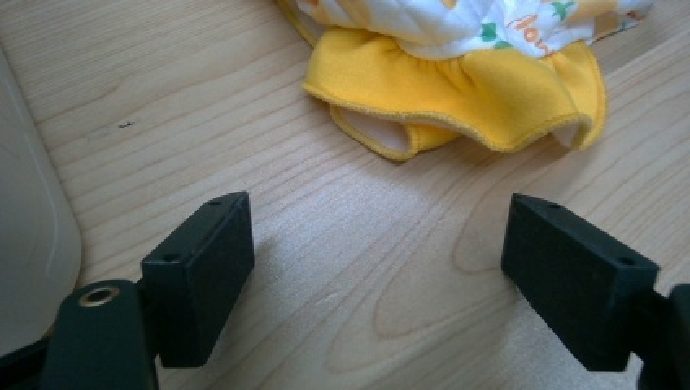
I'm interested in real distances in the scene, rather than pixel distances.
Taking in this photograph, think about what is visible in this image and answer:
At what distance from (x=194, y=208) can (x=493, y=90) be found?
0.10 meters

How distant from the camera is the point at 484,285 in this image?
0.332 ft

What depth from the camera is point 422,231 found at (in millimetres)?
109

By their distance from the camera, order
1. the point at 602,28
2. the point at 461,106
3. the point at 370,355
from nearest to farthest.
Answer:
the point at 370,355, the point at 461,106, the point at 602,28

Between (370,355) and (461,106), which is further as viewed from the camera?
(461,106)

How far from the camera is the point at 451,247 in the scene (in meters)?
0.11

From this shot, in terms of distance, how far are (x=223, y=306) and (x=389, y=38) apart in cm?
9.7

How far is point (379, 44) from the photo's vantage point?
117mm

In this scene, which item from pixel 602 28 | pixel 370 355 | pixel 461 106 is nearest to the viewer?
pixel 370 355

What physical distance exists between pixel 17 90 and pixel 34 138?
0.03m

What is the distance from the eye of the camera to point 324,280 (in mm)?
101

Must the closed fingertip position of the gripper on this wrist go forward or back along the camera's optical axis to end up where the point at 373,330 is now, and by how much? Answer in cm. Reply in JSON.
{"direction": "back", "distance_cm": 1.7}

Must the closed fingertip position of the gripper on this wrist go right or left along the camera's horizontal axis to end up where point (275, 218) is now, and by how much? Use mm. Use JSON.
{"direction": "left", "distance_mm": 32}

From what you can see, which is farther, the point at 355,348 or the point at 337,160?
the point at 337,160

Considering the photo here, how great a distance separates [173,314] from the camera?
6.2 centimetres

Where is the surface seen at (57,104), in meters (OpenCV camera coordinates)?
(-0.108, -0.034, 0.132)

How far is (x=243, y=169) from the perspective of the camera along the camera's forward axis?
11.9 centimetres

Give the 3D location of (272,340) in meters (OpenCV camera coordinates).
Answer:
(-0.019, 0.039, 0.094)

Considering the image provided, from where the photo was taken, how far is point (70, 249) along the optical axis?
3.83 inches

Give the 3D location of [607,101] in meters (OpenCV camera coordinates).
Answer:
(0.101, -0.036, 0.134)

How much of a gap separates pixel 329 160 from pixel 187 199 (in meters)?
0.05

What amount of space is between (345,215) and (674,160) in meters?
0.12

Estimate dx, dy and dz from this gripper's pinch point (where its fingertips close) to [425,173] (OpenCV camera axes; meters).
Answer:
(0.017, -0.014, 0.006)

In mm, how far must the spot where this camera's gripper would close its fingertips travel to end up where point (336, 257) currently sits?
19

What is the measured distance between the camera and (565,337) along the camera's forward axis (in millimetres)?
71

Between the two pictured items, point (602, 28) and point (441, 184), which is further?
point (602, 28)

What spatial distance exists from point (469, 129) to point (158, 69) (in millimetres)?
122
